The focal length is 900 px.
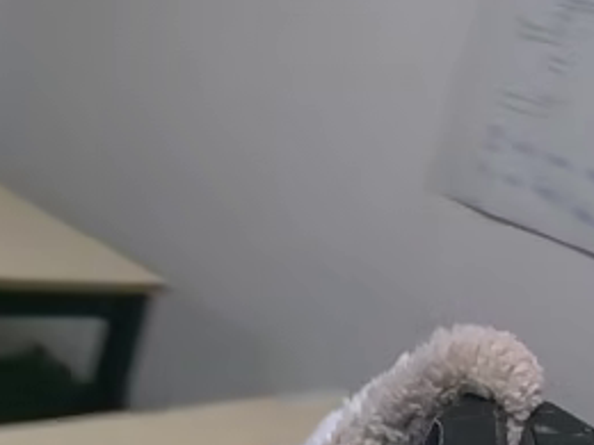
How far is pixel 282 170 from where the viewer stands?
181.3 centimetres

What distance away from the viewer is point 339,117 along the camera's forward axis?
1.73 meters

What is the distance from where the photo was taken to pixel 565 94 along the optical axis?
57.02 inches

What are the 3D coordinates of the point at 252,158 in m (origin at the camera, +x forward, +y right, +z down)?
(1.864, -0.083, -0.122)

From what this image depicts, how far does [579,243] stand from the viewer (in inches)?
55.47

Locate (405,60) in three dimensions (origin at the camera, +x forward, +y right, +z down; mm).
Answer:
(1648, 197, -284)

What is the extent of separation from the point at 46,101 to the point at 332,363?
1030mm

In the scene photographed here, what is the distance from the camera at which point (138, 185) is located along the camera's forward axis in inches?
81.63

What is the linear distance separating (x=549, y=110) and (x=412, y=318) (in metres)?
0.43

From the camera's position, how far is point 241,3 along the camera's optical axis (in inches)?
75.22

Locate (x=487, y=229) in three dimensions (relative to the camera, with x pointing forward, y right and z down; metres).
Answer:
(1.515, 0.323, 0.012)

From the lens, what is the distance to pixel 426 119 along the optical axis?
1613mm

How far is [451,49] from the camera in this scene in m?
1.59

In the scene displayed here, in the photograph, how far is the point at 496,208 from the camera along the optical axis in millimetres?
1509

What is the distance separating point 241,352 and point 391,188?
1.568 ft

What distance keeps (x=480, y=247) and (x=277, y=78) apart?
1.857 feet

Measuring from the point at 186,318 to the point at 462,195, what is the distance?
2.309ft
